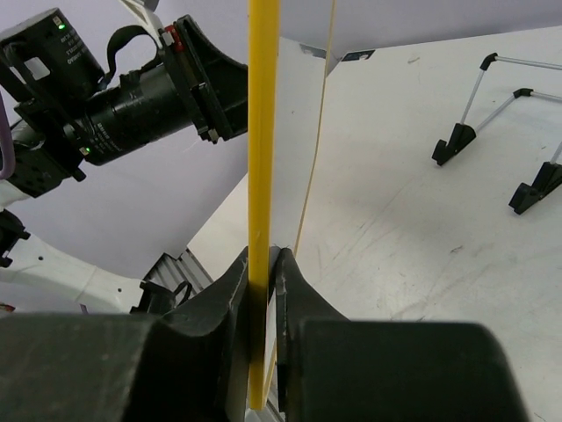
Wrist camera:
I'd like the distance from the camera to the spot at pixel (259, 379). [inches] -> 5.0 in
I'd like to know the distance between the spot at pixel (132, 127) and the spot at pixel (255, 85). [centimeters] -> 25.2 cm
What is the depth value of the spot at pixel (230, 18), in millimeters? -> 839 mm
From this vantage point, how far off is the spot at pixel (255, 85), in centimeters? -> 7.9 cm
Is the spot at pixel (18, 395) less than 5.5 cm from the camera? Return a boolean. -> true
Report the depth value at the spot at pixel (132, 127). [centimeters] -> 29.4 cm
